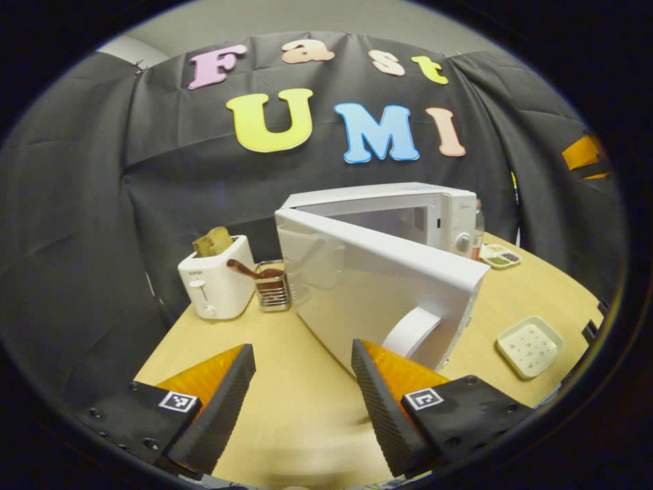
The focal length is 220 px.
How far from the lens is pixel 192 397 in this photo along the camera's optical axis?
58mm

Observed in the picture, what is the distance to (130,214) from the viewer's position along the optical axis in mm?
569

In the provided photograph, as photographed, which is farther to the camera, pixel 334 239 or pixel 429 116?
pixel 429 116

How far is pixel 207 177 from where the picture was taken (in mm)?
680

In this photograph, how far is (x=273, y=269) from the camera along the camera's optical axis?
511 mm

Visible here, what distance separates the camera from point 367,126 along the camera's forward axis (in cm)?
78.4

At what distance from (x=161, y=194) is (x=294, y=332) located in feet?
2.44

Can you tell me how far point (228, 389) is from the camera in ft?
0.25

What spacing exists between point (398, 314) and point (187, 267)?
44.5cm

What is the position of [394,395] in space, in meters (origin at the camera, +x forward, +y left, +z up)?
(0.075, -0.035, -0.078)

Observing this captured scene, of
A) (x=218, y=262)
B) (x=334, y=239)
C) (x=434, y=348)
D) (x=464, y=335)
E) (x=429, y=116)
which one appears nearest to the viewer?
(x=434, y=348)

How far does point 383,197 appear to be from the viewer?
1.350 ft

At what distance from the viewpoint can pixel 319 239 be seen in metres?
0.25

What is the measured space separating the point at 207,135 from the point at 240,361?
0.87m

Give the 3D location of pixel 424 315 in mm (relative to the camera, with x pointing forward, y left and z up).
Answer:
(132, -69, -54)

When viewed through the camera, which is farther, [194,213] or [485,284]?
[194,213]

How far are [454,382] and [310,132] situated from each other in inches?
35.19
